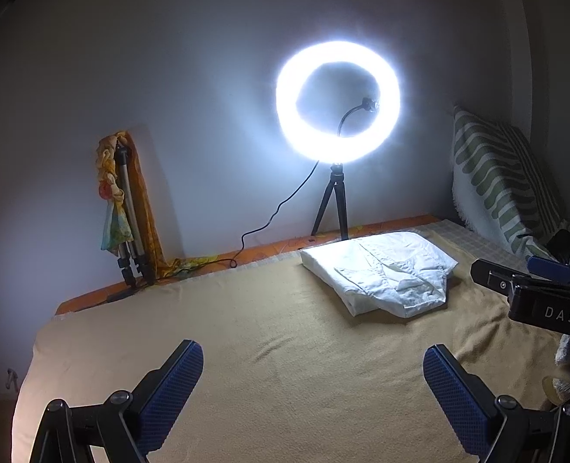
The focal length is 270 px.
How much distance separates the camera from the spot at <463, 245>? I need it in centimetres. Roughly 58.9 centimeters
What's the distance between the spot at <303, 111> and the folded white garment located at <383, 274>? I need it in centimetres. Roughly 37.4 centimeters
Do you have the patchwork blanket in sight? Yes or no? No
